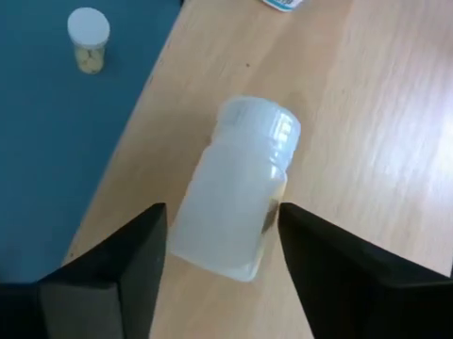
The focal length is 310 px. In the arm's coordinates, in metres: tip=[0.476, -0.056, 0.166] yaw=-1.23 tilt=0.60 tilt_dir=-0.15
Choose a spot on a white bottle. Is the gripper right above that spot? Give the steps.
White bottle: pixel (233, 221)
Spot straight below the gripper: (230, 218)
Error right in the image ~ -0.003 m
Error up in the image ~ -0.001 m
Image right, in the arm's axes = (cos(yaw), sin(yaw)) = (cos(-1.23), sin(-1.23)) = (0.334, -0.942)
Image up, in the arm's axes = (-sin(yaw), cos(yaw)) = (0.942, 0.334)
Move = error right * image right + error up * image up = -0.003 * (0.334, -0.942) + (-0.001) * (0.942, 0.334) = (-0.002, 0.002) m
New position = tip + move = (0.476, -0.056) + (-0.002, 0.002) = (0.474, -0.054) m
Length of the move = sqrt((-0.002)**2 + 0.002**2) = 0.003 m
Lined up (within 0.02 m)? 0.003 < 0.02, so yes
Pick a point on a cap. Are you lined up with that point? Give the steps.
Cap: pixel (264, 127)
Spot straight below the gripper: (230, 218)
Error right in the image ~ 0.008 m
Error up in the image ~ 0.030 m
Image right, in the arm's axes = (cos(yaw), sin(yaw)) = (cos(-1.23), sin(-1.23)) = (0.334, -0.942)
Image up, in the arm's axes = (-sin(yaw), cos(yaw)) = (0.942, 0.334)
Move = error right * image right + error up * image up = 0.008 * (0.334, -0.942) + 0.030 * (0.942, 0.334) = (0.031, 0.002) m
New position = tip + move = (0.476, -0.056) + (0.031, 0.002) = (0.507, -0.054) m
Length of the move = sqrt(0.031**2 + 0.002**2) = 0.031 m
Lined up (within 0.02 m)? 0.031 >= 0.02, so no
